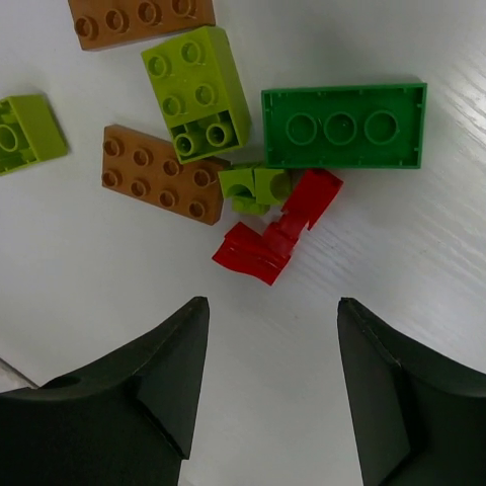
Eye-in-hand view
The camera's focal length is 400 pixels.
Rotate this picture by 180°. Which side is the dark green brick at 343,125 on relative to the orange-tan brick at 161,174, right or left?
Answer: left
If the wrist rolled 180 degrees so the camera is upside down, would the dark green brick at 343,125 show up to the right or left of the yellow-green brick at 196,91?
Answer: left
